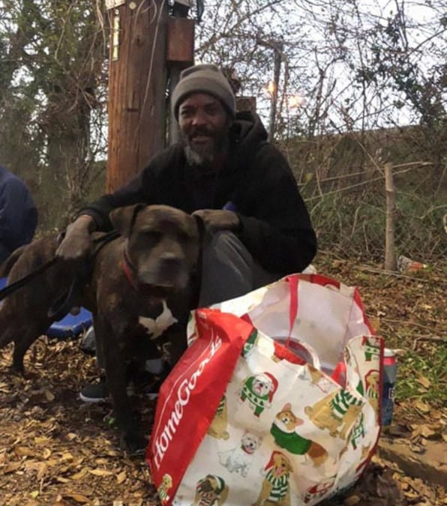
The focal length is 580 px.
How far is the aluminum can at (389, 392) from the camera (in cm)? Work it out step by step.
Edge pixels: (390, 348), (387, 426)
Actual size: about 33.2 cm
Size in the image = sqrt((390 - 387)^2 + (426 - 348)^2) = 78 px
Depth = focal length * actual size / size in the image = 580 * 33.2 / 78 = 246.9 cm
